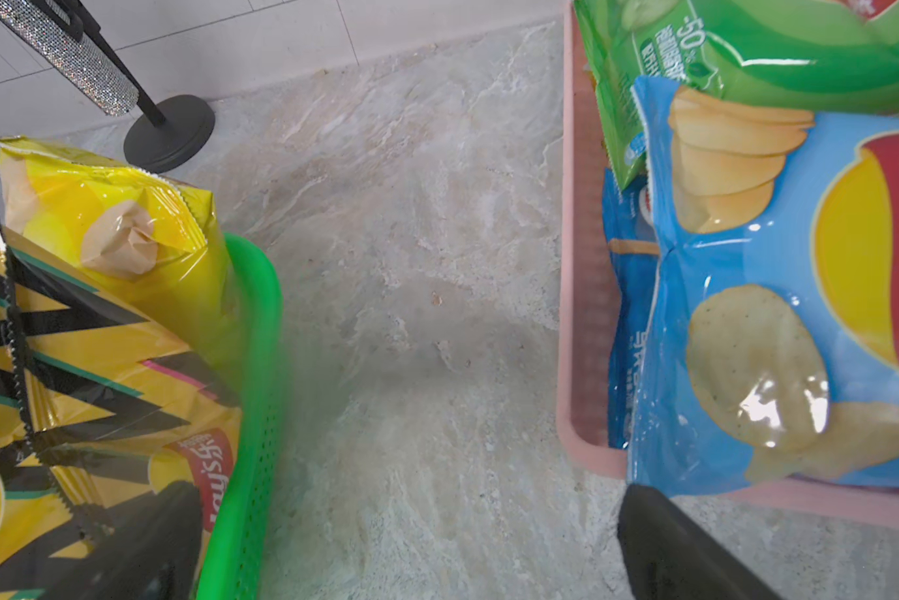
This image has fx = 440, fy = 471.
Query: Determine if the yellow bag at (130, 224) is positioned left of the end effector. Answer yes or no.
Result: yes
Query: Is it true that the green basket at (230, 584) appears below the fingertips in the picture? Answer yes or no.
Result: yes
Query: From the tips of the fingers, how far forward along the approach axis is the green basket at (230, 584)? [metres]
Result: 0.057
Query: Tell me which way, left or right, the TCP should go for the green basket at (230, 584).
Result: left
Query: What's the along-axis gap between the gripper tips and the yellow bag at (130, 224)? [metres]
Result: 0.121
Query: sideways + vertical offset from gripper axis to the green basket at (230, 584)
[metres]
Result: left 0.086 / down 0.135
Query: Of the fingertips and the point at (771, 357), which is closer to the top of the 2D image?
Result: the point at (771, 357)
